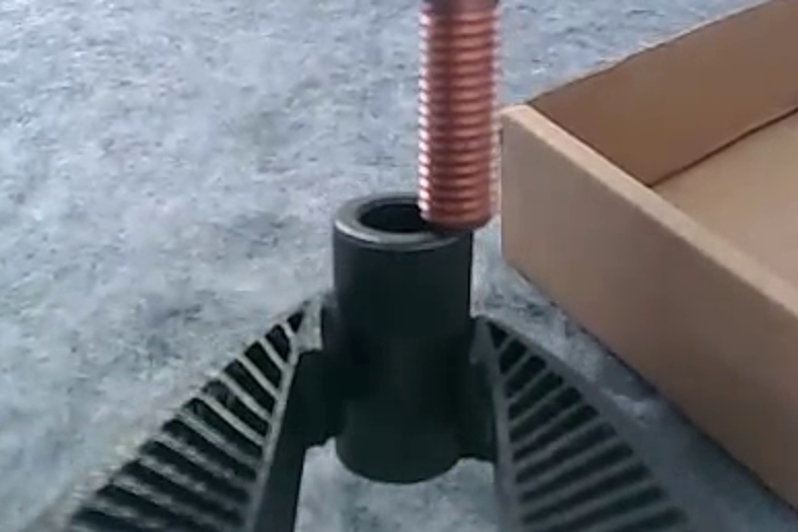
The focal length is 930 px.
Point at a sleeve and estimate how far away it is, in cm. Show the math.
Location: (401, 285)
Endpoints: (388, 194), (414, 482)
Size in pixels = sqrt((414 - 388)**2 + (482 - 194)**2) = 289 px
Real size ~ 3.7 cm
Distance = focal length * real size / size in pixels = 930 * 3.7 / 289 = 11.9 cm
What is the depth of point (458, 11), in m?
0.103
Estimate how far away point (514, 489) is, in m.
0.089
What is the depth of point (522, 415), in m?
0.099
